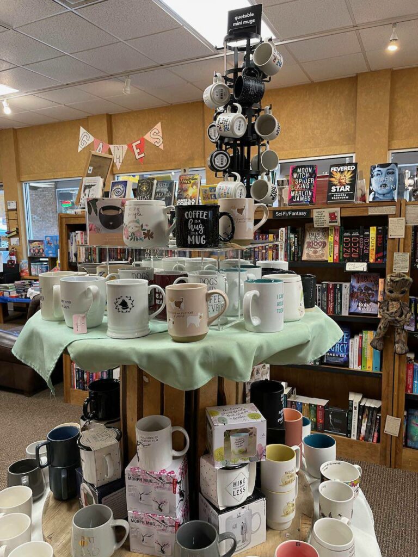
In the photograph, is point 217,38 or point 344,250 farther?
point 217,38

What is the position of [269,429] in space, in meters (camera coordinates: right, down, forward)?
(0.20, 0.51, 1.34)

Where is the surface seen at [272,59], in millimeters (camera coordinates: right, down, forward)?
(236, -812, 1474)

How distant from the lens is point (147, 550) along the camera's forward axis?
1085 millimetres

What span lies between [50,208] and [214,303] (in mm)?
6386

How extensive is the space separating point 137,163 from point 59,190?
185 cm

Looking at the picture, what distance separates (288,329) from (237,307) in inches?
6.9

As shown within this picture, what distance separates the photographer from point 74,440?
136 centimetres

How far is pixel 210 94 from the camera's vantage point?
1.57 meters

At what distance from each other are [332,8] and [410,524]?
3.32 m

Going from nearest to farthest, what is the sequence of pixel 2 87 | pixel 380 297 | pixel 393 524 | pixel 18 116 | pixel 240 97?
pixel 240 97
pixel 393 524
pixel 380 297
pixel 2 87
pixel 18 116

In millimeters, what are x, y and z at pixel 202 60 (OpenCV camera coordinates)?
(-64, -2055, 3760)

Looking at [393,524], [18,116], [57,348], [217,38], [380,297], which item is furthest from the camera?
[18,116]

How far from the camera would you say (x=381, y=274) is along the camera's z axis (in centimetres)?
268

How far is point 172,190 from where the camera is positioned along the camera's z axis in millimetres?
2127

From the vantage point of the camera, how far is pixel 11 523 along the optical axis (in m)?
1.15

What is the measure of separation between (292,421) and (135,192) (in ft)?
4.72

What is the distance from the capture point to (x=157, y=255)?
1518 millimetres

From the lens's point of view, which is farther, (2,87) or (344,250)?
(2,87)

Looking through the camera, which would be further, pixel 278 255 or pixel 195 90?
pixel 195 90

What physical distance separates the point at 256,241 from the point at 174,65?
10.7 feet

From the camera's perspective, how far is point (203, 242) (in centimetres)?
104

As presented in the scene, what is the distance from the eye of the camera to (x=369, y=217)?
2775 mm
